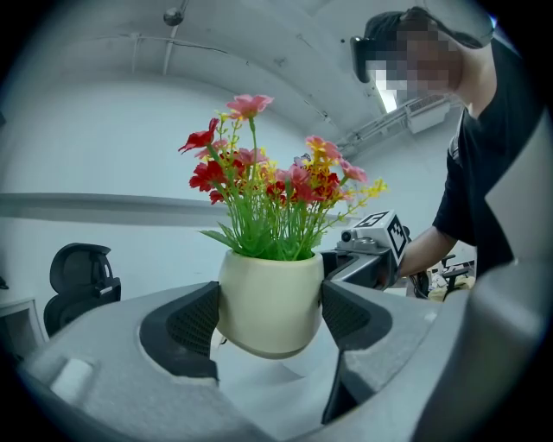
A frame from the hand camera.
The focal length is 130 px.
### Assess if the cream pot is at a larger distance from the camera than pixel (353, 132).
No

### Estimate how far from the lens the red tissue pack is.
Red tissue pack not found

